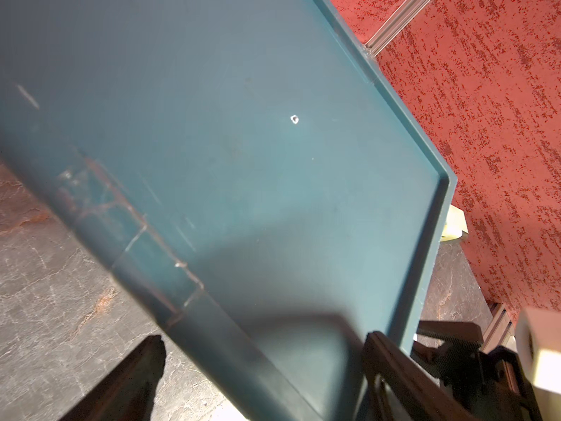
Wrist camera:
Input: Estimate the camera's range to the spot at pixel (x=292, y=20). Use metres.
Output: That's 0.151 metres.
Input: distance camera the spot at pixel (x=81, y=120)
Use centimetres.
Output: Roughly 6.7 centimetres.
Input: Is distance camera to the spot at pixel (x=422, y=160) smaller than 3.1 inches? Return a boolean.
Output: false
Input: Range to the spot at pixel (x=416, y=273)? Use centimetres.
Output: It's roughly 14.1 centimetres from the lens.
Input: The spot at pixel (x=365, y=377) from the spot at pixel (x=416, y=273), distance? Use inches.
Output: ~2.5 inches
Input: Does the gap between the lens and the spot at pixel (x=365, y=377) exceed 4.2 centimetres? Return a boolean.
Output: true
